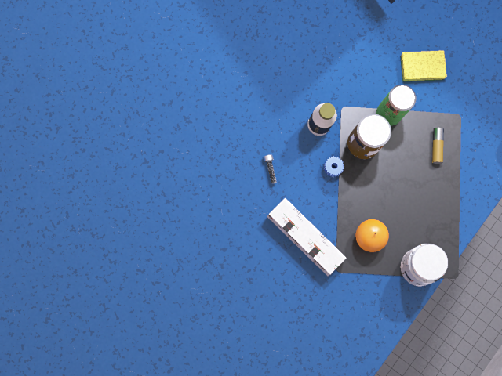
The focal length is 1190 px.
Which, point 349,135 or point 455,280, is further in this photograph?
point 455,280

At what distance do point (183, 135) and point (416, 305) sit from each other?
570 mm

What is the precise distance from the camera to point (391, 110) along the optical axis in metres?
2.289

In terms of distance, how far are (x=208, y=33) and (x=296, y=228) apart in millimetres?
438

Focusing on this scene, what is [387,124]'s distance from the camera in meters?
2.269

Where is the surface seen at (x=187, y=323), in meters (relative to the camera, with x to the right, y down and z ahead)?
(-0.124, 0.262, 2.298)

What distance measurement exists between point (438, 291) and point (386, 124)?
3.482ft

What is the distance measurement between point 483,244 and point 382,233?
3.373 ft

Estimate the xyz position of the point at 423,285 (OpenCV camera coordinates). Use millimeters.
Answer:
(337, 191, 2325)

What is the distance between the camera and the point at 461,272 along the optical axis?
3233mm

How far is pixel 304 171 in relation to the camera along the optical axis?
7.767 ft

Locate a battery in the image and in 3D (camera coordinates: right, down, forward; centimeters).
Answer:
(438, 145), at (37.4, -8.5, 237.5)

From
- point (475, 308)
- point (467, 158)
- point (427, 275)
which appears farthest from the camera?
point (475, 308)

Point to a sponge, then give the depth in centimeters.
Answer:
[423, 66], 239.9 centimeters

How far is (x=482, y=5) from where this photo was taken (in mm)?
2457

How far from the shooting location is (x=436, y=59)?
7.887ft

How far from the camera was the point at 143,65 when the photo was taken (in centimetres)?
237.7

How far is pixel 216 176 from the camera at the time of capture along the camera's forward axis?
2351mm

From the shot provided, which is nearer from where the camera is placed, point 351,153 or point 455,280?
point 351,153
